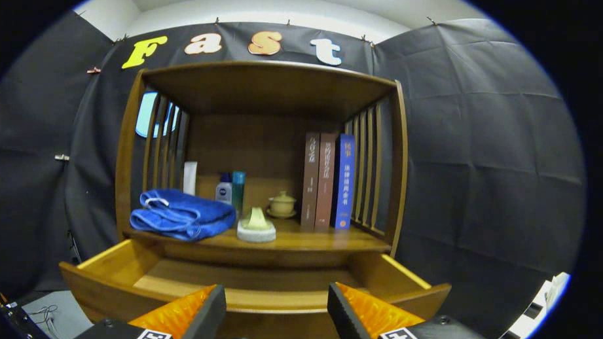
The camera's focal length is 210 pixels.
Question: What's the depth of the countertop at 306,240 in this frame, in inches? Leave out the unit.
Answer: 15.0

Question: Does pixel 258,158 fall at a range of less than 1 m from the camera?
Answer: Yes.

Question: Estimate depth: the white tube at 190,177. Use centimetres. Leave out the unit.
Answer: 55.8

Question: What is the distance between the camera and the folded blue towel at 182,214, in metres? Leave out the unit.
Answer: 0.337

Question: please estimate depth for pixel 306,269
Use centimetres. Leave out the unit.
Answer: 45.1

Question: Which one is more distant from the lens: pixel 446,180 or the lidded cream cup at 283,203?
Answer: pixel 446,180

